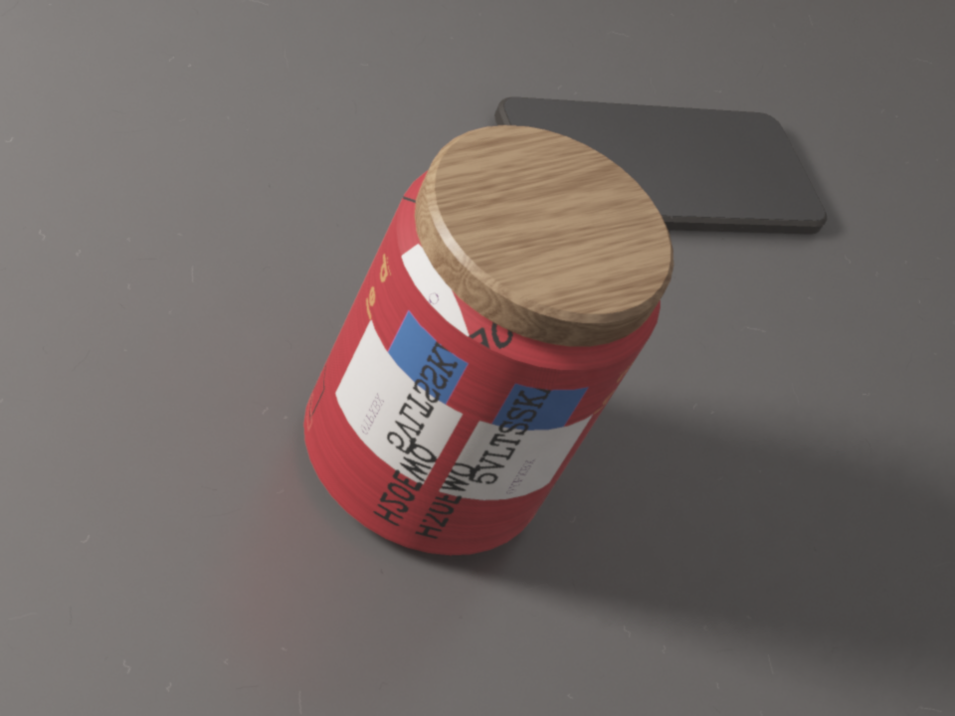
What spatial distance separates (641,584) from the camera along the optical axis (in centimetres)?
68.3

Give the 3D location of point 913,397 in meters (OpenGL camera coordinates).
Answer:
(0.182, -0.016, -0.801)

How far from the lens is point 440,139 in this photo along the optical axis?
799 millimetres

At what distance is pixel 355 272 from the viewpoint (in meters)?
0.732

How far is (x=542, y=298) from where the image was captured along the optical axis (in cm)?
56.9

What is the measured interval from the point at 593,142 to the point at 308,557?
263 millimetres

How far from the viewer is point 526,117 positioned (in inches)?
32.10

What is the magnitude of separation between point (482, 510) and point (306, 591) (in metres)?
0.064

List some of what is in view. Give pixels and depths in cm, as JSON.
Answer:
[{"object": "jar", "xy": [486, 338], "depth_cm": 57.7}]

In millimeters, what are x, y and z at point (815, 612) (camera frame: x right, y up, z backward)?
(124, -93, -704)

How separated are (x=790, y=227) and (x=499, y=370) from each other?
29.1 centimetres

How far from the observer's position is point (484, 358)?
1.903 ft

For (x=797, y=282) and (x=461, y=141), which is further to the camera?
(x=797, y=282)

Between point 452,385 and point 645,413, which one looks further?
point 645,413

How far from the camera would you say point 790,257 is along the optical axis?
0.832 metres

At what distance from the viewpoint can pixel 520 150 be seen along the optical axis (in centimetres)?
60.9

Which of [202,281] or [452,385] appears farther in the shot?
[202,281]

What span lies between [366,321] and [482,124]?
22.3cm
